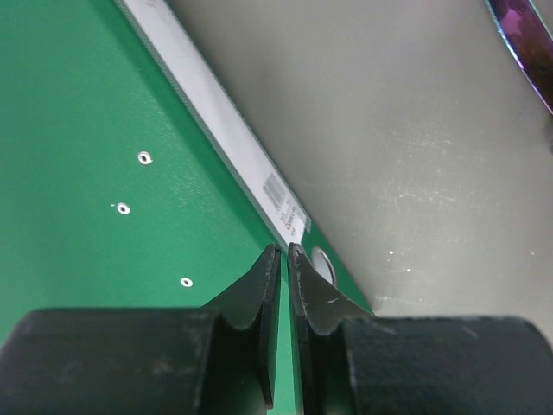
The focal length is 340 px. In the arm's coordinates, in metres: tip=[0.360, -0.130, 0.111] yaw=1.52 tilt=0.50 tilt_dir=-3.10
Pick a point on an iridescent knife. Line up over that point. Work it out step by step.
Iridescent knife: at (524, 34)
Where the gripper would land: (287, 215)
Gap right in the picture: about 0.129 m
Gap up in the picture: about 0.093 m
Picture right, in the arm's axes = (cos(yaw), sin(yaw)) = (cos(1.52), sin(1.52)) = (0.051, 0.999)
Picture up, in the arm's axes = (-sin(yaw), cos(yaw)) = (-0.999, 0.051)
Move = gap right * picture right + gap up * picture up = 0.129 * (0.051, 0.999) + 0.093 * (-0.999, 0.051) = (-0.086, 0.134) m
Goal = tip + move = (0.360, -0.130) + (-0.086, 0.134) = (0.274, 0.004) m
Distance to move = sqrt((-0.086)^2 + 0.134^2) = 0.159 m
Lined up before moving (within 0.02 m)? 0.159 >= 0.02, so no
